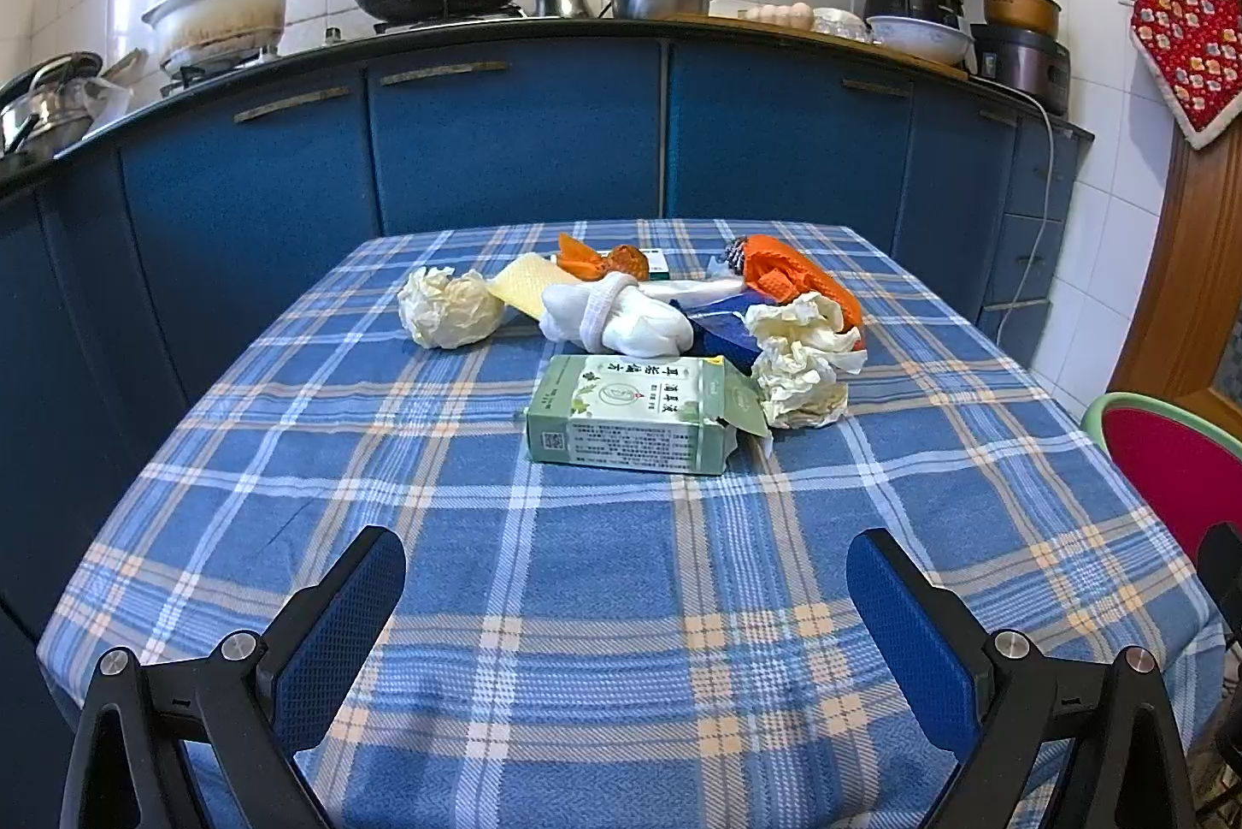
Query: What is the longest dimension of the green cardboard carton in mm?
Result: approx. 103 mm
Query: Depth reading at the green cardboard carton in mm?
Result: approx. 220 mm
Query: What distance separates the plaid tablecloth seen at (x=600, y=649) from the green cardboard carton seen at (x=638, y=414) in mm?
Result: approx. 99 mm
